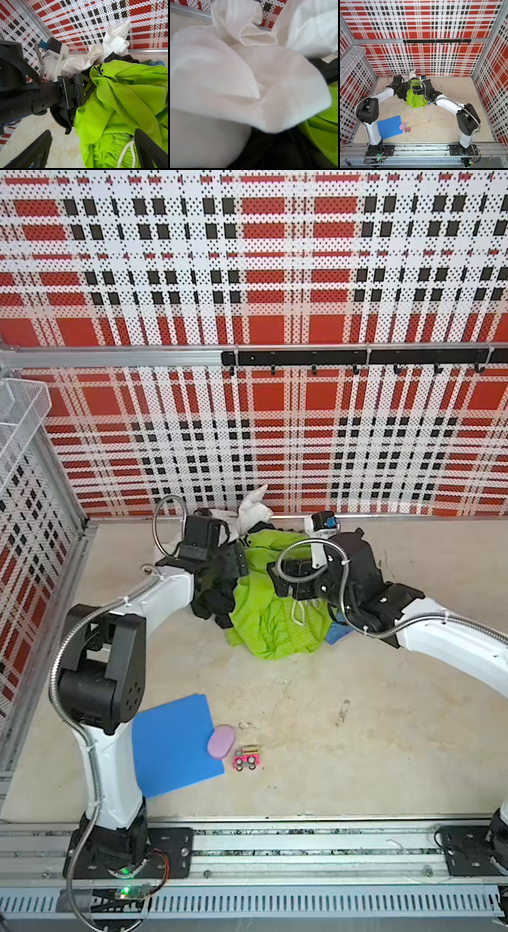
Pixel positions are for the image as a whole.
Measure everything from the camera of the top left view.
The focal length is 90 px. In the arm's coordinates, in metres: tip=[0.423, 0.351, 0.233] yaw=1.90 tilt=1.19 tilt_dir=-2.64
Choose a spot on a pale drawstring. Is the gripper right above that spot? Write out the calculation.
Pale drawstring: pixel (123, 151)
Going straight down, the gripper lands at: (119, 150)
Offset right in the picture ≈ 0.008 m
Offset up in the picture ≈ -0.003 m
Picture right, in the arm's axes = (cos(yaw), sin(yaw)) = (cos(1.90), sin(1.90)) = (-0.323, 0.946)
Picture up, in the arm's axes = (-sin(yaw), cos(yaw)) = (-0.946, -0.323)
Move = offset right × picture right + offset up × picture up = 0.008 × (-0.323, 0.946) + (-0.003) × (-0.946, -0.323) = (0.000, 0.009) m
Target = tip + move = (0.423, 0.351) + (0.000, 0.009) = (0.423, 0.360) m
Distance to move = √(0.000² + 0.009²) = 0.009 m
Lined up (within 0.02 m)? 0.009 < 0.02, so yes
